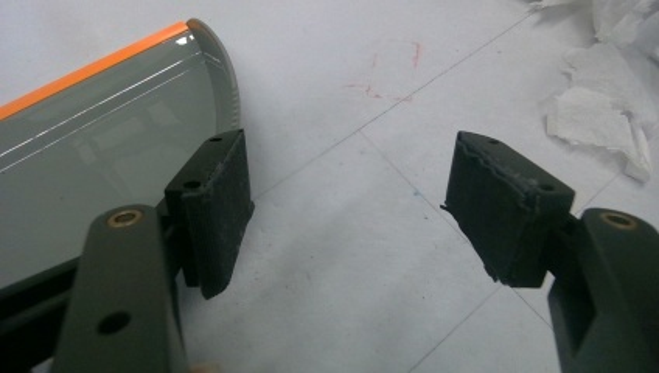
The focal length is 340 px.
Input: Which of the spot at (78,331) and the spot at (292,89) is at the front, depth-wise?
Output: spot at (78,331)
Input: From this vantage point, how far off is the spot at (463,196) (cm)? Just the number.
Output: 10.0
Input: Compute the norm of the vector from the spot at (232,84) to the spot at (292,89). Give it in cm. Just the number.
Output: 4.4
Input: What's the depth of the spot at (246,48) in this frame (cm)? Just the number.
Output: 19.7
Input: The spot at (459,168) or the spot at (467,297): which one is nearer the camera?
Output: spot at (459,168)
Input: How much distance separates the camera from the spot at (232,84) (cm)? Just the number.
Output: 14.5
Input: Q: distance between the spot at (246,48) and the spot at (463,196) (cm)? Just the number.
Output: 15.6
